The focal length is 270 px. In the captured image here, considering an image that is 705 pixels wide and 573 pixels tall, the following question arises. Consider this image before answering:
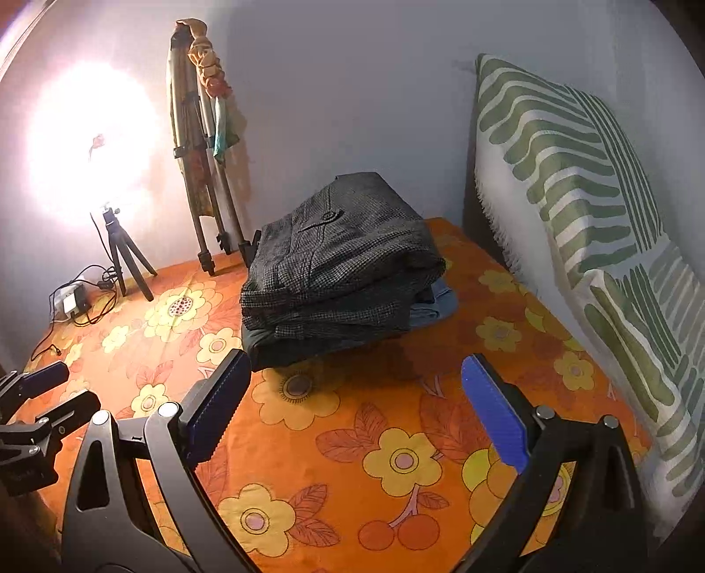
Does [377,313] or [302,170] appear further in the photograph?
[302,170]

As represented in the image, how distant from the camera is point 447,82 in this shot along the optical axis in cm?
45.6

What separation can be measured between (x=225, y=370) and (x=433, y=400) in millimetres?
231

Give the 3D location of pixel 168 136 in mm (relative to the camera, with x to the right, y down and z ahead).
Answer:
(-369, -285, 398)

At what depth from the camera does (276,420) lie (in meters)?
0.25

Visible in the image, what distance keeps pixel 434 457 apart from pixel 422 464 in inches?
0.53

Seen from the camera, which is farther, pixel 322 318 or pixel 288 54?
pixel 288 54

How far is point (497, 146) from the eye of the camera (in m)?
0.44

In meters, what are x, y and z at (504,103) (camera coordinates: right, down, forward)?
(0.303, -0.349, 0.397)

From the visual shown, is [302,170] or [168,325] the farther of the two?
[302,170]

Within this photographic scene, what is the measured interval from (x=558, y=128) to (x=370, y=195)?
40.9cm

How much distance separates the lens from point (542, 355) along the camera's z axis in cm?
27.8

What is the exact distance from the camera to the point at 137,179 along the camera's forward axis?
0.42m

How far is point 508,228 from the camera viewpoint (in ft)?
1.48

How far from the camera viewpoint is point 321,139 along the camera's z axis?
0.49 m

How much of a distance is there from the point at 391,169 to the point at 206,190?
0.39 m

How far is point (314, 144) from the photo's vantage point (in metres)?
0.49

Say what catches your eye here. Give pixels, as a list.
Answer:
- green-striped pillow (586, 211)
